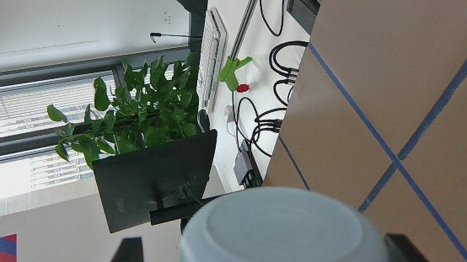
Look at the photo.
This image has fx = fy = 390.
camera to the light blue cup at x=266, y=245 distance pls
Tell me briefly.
10.5 cm.
